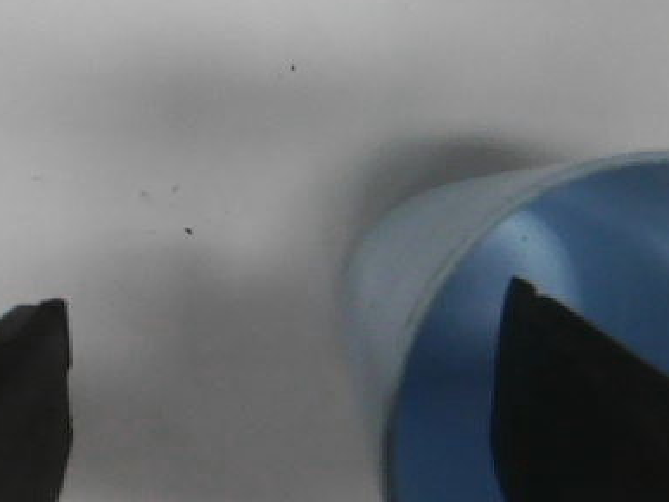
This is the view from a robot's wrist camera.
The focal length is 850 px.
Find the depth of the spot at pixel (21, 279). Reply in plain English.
From the viewpoint of this photo, the spot at pixel (21, 279) is 7.1 in away.
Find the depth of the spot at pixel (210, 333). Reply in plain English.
From the viewpoint of this photo, the spot at pixel (210, 333) is 7.4 in away.
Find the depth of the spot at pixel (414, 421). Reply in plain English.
From the viewpoint of this photo, the spot at pixel (414, 421) is 7.7 in away.
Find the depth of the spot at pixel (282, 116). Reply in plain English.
From the viewpoint of this photo, the spot at pixel (282, 116) is 7.3 in away.
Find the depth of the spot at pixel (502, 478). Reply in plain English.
From the viewpoint of this photo, the spot at pixel (502, 478) is 4.9 in away.
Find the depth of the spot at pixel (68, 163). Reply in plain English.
From the viewpoint of this photo, the spot at pixel (68, 163) is 7.0 in away.
